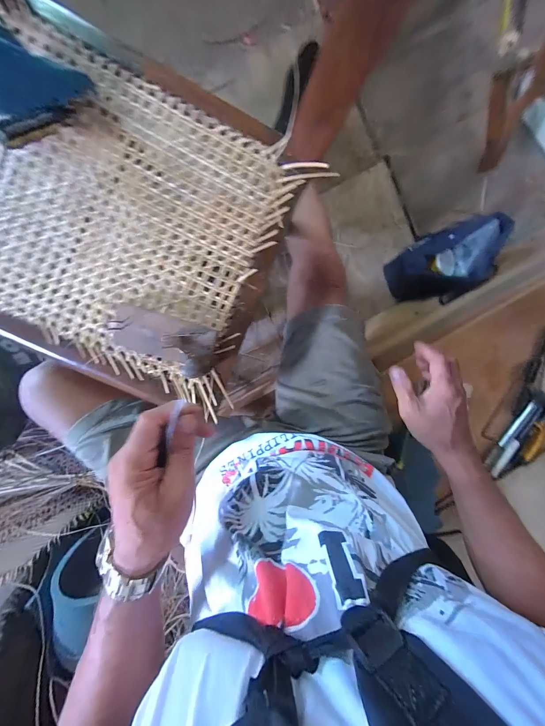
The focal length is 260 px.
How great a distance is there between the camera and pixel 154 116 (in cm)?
32.9

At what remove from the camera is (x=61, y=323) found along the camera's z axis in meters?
0.353

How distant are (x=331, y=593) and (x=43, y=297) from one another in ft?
1.514

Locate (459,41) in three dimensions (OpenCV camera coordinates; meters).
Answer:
(0.503, -0.869, 0.712)

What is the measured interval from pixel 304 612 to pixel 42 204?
1.693ft

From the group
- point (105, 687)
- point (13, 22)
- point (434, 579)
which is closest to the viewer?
point (434, 579)

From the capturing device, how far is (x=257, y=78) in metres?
0.693

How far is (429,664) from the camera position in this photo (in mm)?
148

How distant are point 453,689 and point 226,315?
37.1cm

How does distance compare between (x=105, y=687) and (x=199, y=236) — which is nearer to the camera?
(x=105, y=687)

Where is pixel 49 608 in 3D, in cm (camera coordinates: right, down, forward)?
(-43.3, 47.6, 51.3)

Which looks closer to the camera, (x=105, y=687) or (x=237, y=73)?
(x=105, y=687)

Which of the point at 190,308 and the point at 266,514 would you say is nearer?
the point at 266,514

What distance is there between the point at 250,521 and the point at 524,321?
65.4 centimetres

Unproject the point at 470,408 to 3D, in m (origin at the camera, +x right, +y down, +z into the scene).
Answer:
(0.430, 0.099, 0.575)

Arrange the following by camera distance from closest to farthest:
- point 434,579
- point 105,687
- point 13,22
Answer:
point 434,579
point 105,687
point 13,22

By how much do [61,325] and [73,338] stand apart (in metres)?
0.021

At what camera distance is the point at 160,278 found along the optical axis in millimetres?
358

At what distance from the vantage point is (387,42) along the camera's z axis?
75.9cm

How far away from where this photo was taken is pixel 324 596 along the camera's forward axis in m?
0.208

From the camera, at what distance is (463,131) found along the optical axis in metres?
0.794

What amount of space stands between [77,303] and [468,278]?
785 mm

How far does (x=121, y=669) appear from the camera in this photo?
0.237 m
